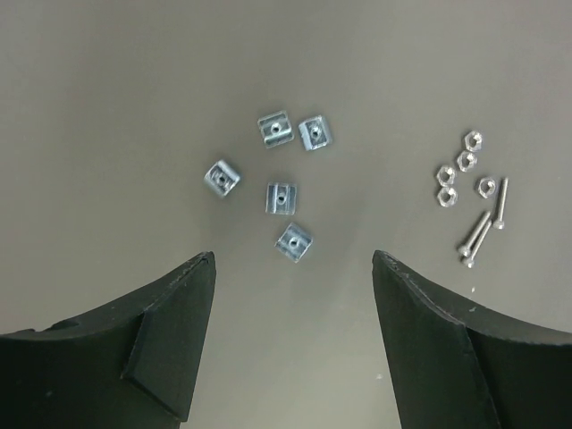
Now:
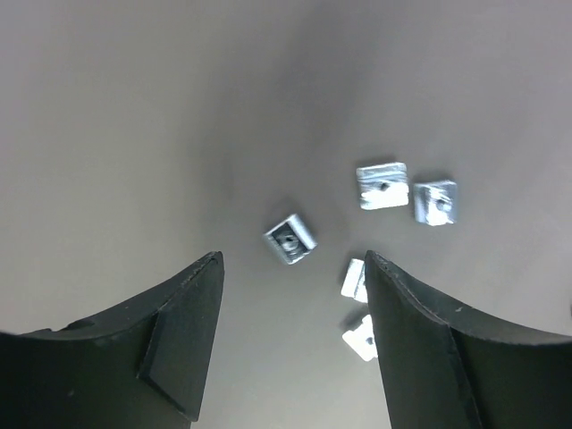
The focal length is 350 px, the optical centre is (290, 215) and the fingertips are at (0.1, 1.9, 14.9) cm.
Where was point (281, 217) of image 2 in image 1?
[211, 161]
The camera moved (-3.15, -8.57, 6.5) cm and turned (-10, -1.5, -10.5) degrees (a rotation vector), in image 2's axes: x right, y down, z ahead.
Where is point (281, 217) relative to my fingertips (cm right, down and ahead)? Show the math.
Same point in image 1: (211, 161)
Lens distortion: small
With the camera's turn undone = (211, 161) rotated by (10, 1.5, 10.5) degrees = (234, 83)
Disparity in y = 83 - 217 = -134 px
Pixels from centre = 83 - 215 = -132 px
Depth = (focal length * move down - pixels from centre * move ahead) / disparity = (350 * (-8.57) - (-132) * 6.5) / (-134) = (-2999.5 - (-858)) / (-134) = -2141.5 / (-134) = 16.0 cm
Right of the camera = (x - centre x) * depth / focal length = (281 - 290) * 16.0 / 350 = -0.4 cm
Down from the camera = (y - centre y) * depth / focal length = (217 - 215) * 16.0 / 350 = 0.1 cm
From the fingertips = (right, down, depth) - fingertips = (-0.4, 0.1, 16.0) - (0.1, 1.9, 14.9) = (-0.5, -1.8, 1.1) cm
Between the fingers? no
